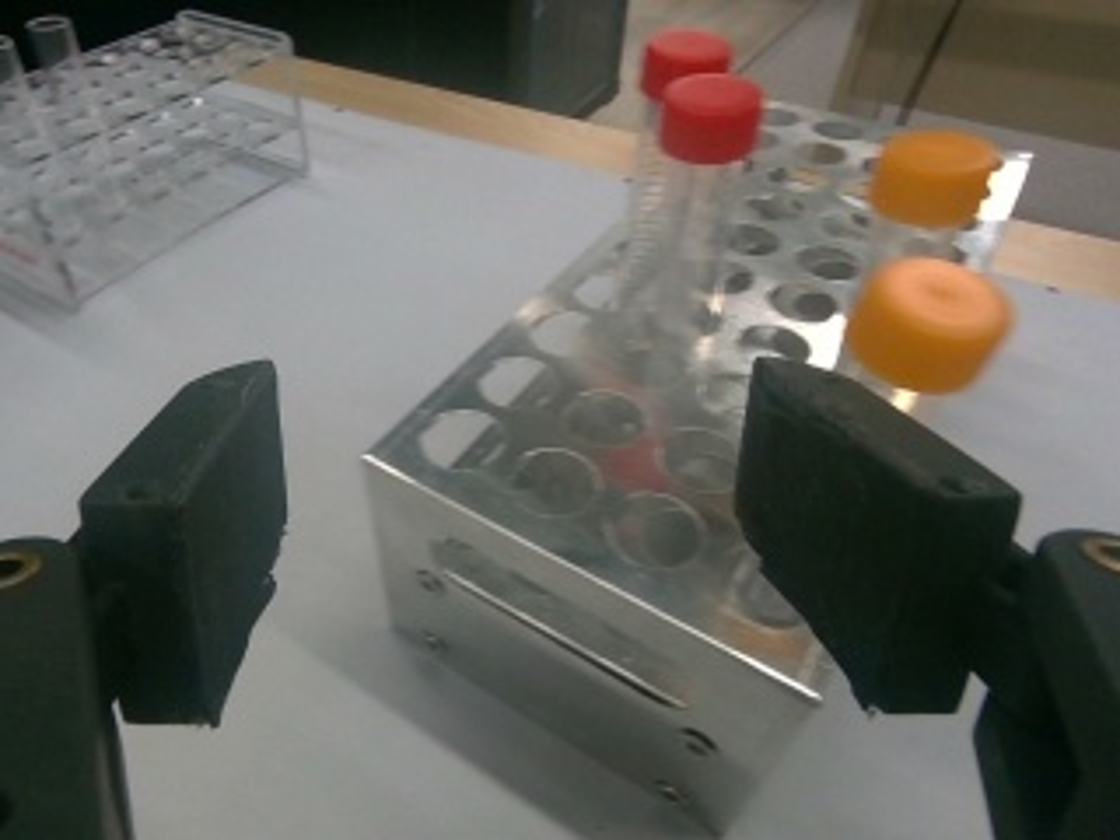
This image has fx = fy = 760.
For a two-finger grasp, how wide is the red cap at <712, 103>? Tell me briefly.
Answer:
The span of the red cap at <712, 103> from edge to edge is 2.0 centimetres.
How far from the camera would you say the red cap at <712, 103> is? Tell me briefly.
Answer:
The range from the camera to the red cap at <712, 103> is 15.5 centimetres.
